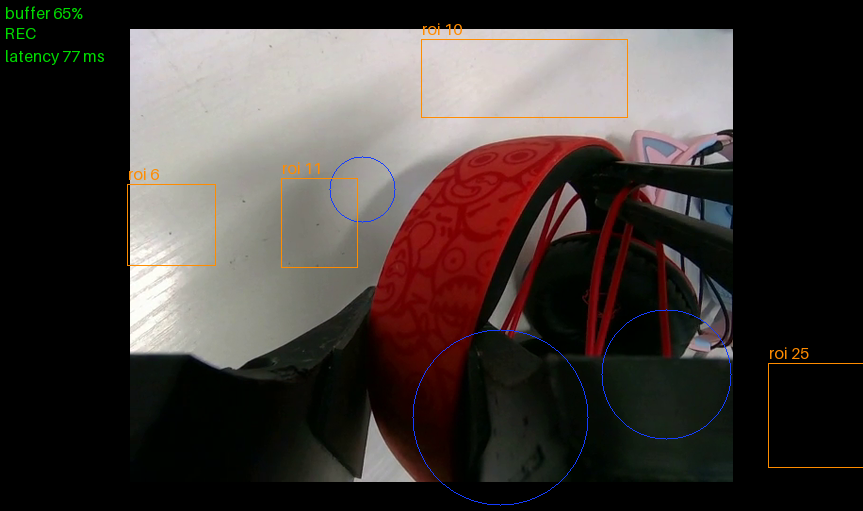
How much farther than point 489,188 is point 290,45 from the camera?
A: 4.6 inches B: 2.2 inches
B
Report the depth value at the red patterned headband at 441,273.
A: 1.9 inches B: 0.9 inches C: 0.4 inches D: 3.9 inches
D
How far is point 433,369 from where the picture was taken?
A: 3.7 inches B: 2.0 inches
A
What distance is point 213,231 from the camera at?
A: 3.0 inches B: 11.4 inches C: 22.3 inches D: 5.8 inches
D
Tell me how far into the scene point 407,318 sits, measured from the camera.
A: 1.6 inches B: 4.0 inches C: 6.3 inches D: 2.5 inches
B
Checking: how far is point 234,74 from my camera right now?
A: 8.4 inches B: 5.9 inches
B
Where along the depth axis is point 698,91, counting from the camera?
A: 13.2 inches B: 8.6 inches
A
